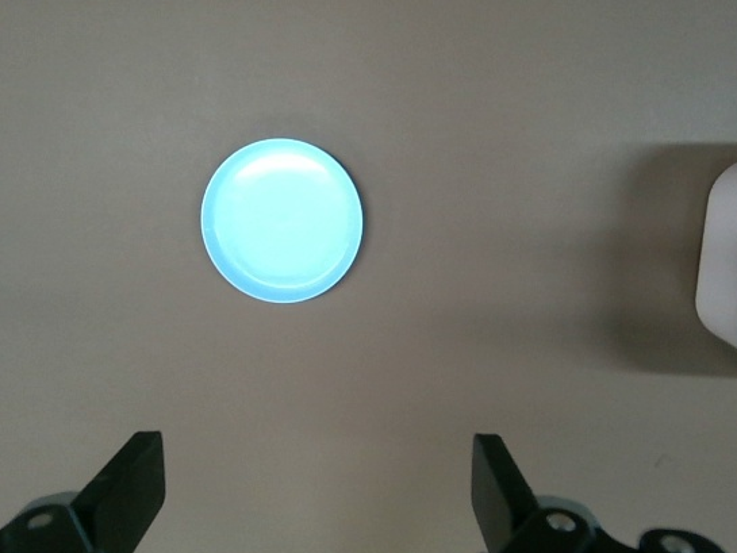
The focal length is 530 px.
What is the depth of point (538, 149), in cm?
57.2
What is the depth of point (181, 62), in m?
0.592
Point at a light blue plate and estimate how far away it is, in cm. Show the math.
Pixel: (281, 204)
Edges: (281, 139), (281, 302)
Span in pixels = 302 - 139 = 163 px
True span ~ 18.4 cm
Distance from the camera = focal length * true span / span in pixels = 530 * 18.4 / 163 = 59.8 cm
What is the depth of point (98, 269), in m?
0.639
